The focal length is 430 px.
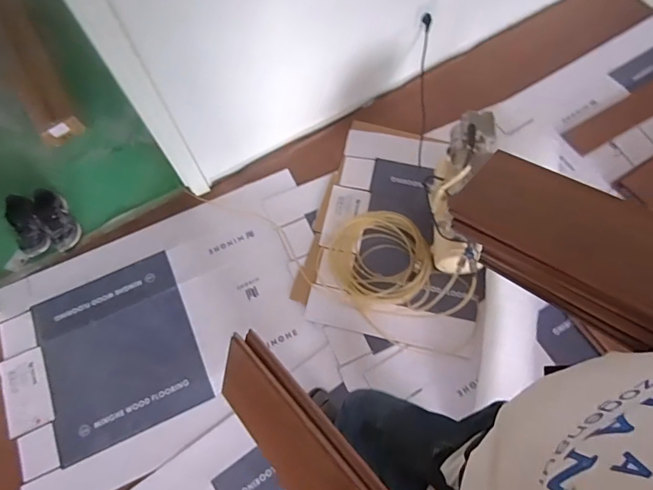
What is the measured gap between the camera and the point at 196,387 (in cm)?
148.2

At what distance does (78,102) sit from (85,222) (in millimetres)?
642

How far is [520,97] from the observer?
195.8 cm

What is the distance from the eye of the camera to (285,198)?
1.733 m

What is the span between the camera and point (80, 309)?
162.2 centimetres

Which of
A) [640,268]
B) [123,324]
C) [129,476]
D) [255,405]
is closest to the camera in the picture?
[640,268]

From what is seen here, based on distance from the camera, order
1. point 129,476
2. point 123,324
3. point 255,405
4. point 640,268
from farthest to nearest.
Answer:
point 123,324, point 129,476, point 255,405, point 640,268

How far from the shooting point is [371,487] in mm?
515

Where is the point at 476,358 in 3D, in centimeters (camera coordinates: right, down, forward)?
(52.1, 39.5, 151.9)

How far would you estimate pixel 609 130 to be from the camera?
196.4 cm

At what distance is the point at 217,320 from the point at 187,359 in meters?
0.172

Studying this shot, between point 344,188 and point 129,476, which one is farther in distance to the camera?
point 344,188

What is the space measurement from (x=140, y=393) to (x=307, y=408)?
1.137 metres

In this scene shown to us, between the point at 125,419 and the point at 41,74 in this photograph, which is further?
the point at 41,74

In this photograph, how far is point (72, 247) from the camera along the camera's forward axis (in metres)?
1.746

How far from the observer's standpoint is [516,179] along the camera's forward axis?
1.675 ft

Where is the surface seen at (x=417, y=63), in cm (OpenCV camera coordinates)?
(42.5, -84.9, 199.3)

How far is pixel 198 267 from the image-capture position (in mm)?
1646

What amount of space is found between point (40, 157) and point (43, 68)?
16.17 inches

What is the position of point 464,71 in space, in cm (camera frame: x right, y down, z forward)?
(67.0, -84.1, 208.4)

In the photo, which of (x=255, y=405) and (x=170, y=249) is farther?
(x=170, y=249)

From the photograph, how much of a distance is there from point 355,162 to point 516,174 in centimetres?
133.3

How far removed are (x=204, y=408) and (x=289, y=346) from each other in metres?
0.352
